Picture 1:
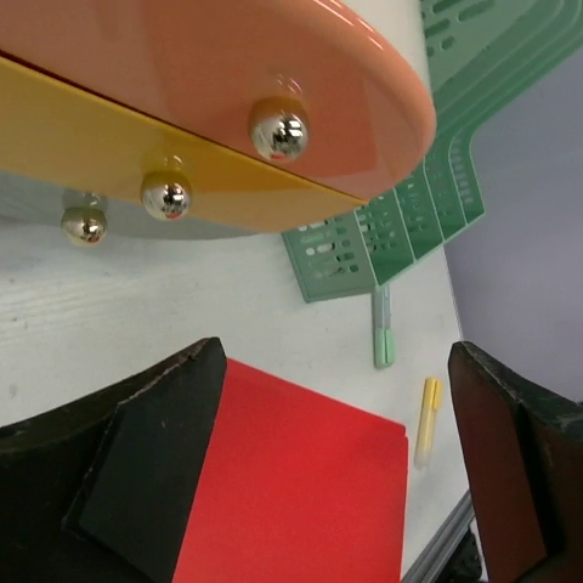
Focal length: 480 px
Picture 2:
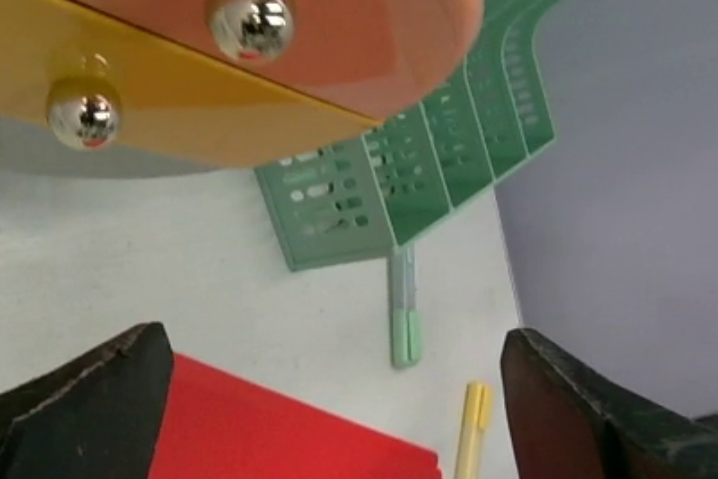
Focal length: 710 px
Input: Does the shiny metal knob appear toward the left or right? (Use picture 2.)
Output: left
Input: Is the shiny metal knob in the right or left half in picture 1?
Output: left
